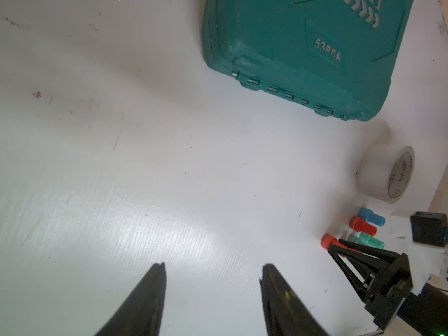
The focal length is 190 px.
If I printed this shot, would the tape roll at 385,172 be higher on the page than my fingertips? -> yes
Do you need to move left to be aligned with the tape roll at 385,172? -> no
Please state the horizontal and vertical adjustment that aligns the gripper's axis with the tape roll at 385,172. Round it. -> 29 cm right; 6 cm down
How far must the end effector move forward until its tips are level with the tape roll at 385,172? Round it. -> approximately 21 cm
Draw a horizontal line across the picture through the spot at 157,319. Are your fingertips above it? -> yes
